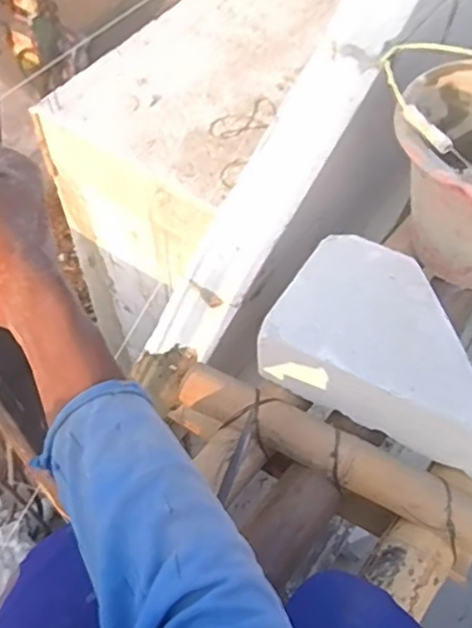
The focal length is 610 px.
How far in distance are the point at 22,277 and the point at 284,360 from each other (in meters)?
0.432

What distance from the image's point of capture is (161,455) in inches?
12.94

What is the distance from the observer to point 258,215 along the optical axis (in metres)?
0.904

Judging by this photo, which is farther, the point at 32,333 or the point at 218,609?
the point at 32,333

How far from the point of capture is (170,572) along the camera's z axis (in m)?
0.282

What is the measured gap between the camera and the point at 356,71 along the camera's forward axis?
913 mm

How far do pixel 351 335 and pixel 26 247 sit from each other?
0.427 metres

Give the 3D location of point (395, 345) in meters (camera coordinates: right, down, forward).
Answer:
(0.181, 0.036, 0.691)

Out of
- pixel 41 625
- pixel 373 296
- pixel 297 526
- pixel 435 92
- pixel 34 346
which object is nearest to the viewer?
pixel 34 346

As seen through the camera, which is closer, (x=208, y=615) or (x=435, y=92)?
(x=208, y=615)

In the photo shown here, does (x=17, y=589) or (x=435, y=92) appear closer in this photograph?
(x=17, y=589)

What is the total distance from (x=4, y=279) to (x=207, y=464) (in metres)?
0.424

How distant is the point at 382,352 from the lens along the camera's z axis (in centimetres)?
68.9

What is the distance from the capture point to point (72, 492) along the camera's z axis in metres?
0.324

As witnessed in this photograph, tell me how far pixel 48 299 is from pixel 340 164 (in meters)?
0.698

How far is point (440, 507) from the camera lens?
650 millimetres

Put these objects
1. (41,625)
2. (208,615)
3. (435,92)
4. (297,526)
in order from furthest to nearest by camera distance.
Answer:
1. (435,92)
2. (297,526)
3. (41,625)
4. (208,615)

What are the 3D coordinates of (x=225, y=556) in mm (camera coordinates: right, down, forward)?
(-5, 121, 292)

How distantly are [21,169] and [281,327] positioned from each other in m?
0.398

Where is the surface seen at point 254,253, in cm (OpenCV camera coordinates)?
(2.8, -8.1, 89.5)

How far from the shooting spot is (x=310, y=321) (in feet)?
2.369

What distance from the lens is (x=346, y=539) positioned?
1.338 metres

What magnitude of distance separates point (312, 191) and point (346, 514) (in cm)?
45.6
